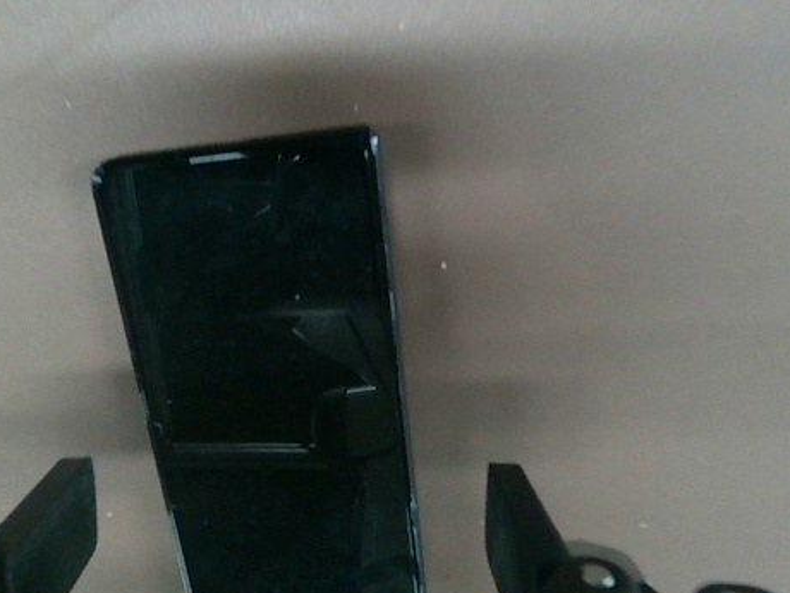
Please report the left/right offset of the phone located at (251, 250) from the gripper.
About 0.011 metres to the left.

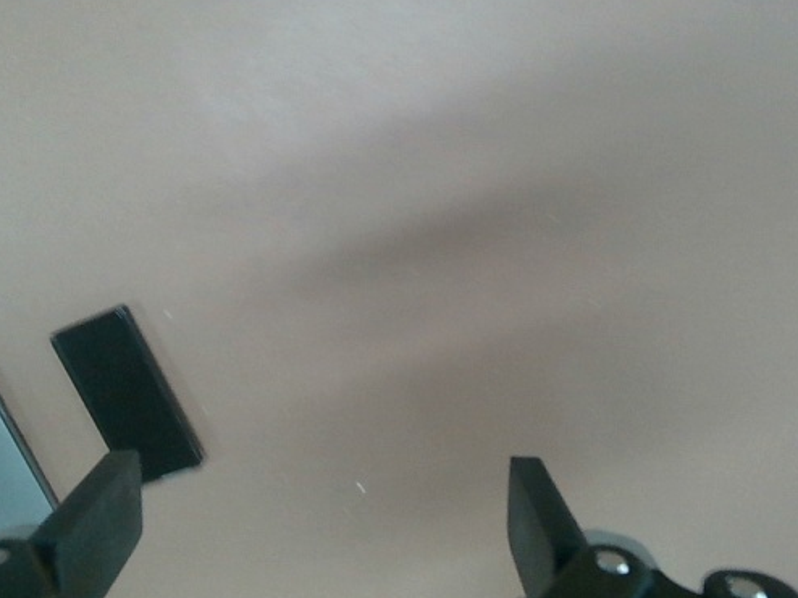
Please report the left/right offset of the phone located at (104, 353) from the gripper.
About 0.212 metres to the left.

